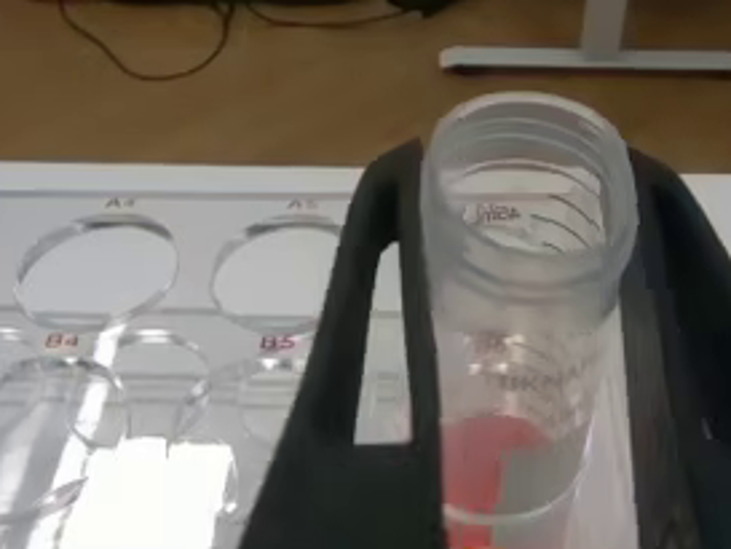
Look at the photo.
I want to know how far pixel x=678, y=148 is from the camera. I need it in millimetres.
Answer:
around 1421 mm
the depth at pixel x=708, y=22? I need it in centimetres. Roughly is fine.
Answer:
around 172 cm
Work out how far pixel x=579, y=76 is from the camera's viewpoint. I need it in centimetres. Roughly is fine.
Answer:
around 159 cm
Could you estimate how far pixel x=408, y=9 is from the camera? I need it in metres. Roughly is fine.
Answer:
around 1.76 m
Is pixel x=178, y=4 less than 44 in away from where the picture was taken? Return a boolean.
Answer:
false
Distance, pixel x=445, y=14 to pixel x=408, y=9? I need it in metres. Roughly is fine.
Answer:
around 0.08 m
